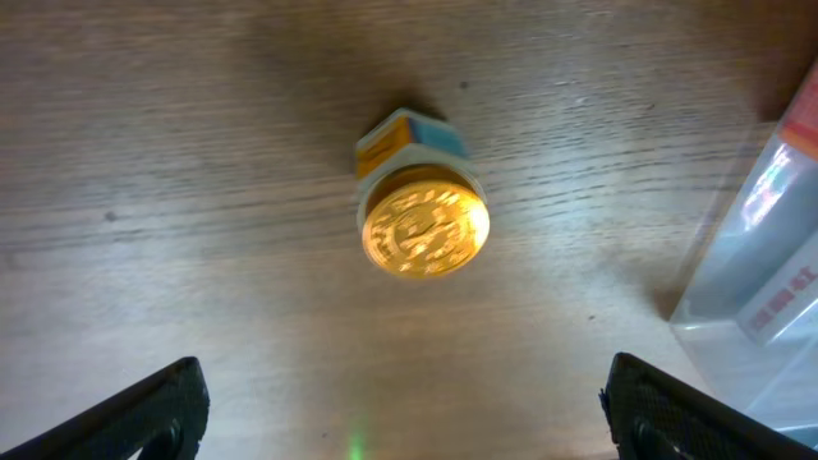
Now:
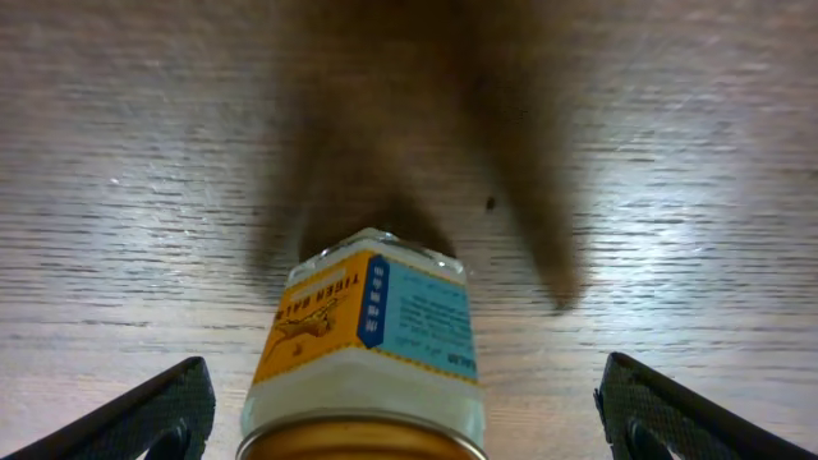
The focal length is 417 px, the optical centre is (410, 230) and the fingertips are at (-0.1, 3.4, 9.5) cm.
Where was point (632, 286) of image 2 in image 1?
[551, 131]
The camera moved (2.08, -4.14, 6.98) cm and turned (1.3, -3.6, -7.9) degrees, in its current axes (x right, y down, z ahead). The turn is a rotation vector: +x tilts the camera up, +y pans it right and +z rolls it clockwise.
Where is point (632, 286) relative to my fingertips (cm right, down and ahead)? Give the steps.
Same point in image 1: (551, 131)
Lens distortion: small
Without the rotation = (551, 131) rotated by (-1.3, 3.6, 7.9) degrees = (592, 161)
Shift in y = 161 - 286 = -125 px
Pixels from centre = 161 - 230 = -69 px
Depth = (focal length * move down - pixels from centre * move ahead) / shift = (417 * (-4.14) - (-69) * 6.98) / (-125) = (-1726.38 - (-481.62)) / (-125) = -1244.76 / (-125) = 10.0 cm
Right of the camera = (x - centre x) * depth / focal length = (632 - 410) * 10.0 / 417 = 5.3 cm
Down from the camera = (y - centre y) * depth / focal length = (286 - 230) * 10.0 / 417 = 1.3 cm
From the fingertips = (right, down, depth) - fingertips = (5.3, 1.3, 10.0) - (-0.1, 3.4, 9.5) = (5.4, -2.1, 0.5) cm
Between the fingers? no
